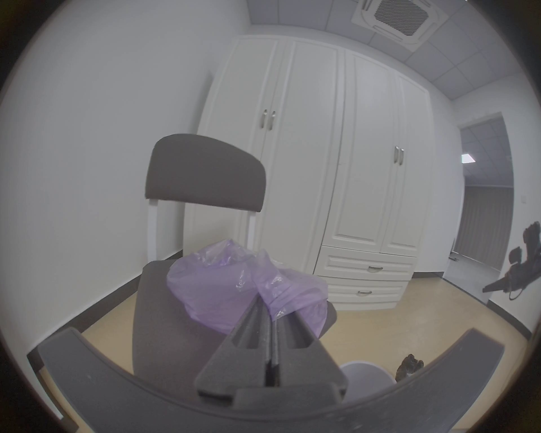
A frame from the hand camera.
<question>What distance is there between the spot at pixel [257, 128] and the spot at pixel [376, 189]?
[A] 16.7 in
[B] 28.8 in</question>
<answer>B</answer>
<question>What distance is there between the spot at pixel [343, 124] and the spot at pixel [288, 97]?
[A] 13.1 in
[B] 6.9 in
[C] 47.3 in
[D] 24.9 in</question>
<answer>A</answer>
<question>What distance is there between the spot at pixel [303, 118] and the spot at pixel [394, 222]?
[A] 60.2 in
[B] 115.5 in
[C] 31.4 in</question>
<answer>C</answer>
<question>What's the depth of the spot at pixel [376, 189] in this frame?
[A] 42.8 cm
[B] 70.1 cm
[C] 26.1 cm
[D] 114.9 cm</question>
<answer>B</answer>
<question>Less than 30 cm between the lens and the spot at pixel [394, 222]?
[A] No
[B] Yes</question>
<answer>A</answer>
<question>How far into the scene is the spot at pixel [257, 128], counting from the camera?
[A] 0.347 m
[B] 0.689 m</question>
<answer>B</answer>
